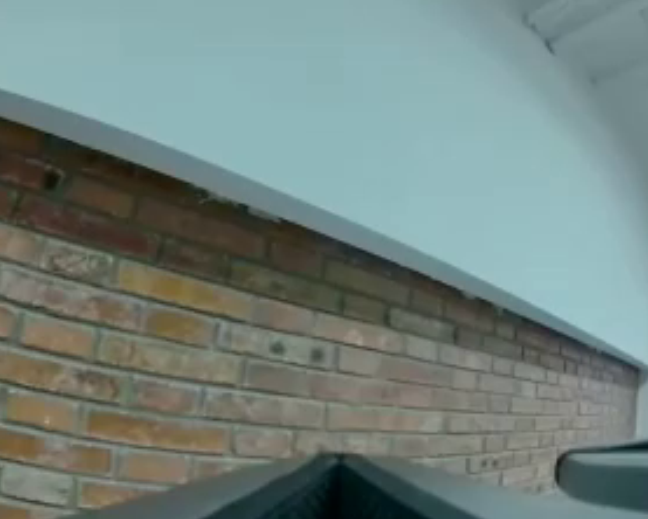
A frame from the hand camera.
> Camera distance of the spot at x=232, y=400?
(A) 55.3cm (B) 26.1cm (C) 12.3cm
A
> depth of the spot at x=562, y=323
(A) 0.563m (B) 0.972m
B
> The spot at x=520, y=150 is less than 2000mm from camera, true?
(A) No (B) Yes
B
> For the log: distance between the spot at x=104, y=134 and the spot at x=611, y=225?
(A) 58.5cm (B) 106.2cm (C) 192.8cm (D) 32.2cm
C
